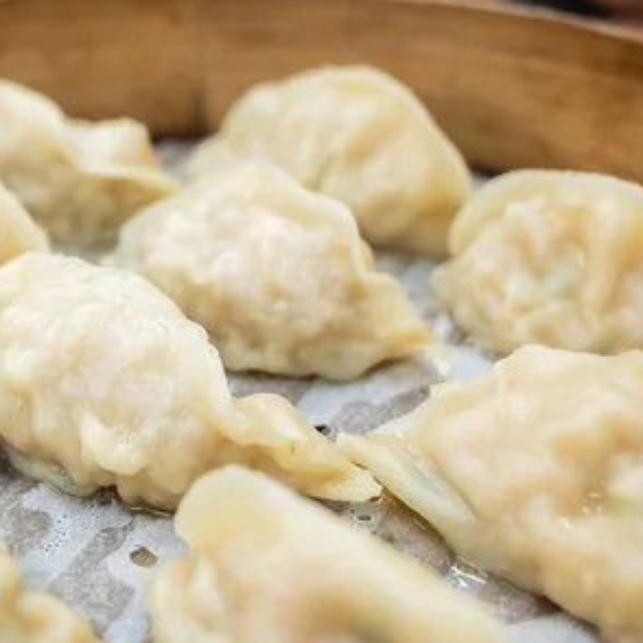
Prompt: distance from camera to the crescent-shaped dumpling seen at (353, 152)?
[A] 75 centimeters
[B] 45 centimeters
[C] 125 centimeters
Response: B

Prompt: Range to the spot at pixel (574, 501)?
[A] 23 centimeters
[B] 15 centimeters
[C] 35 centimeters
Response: C

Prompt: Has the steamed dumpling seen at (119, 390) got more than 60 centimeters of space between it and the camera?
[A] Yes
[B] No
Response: B

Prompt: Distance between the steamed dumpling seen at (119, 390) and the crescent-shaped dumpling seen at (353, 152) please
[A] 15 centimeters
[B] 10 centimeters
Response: B

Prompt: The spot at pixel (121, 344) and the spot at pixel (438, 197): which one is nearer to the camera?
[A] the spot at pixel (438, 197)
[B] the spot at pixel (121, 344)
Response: B

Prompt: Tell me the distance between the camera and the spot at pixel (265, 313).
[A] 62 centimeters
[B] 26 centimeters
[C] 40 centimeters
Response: C

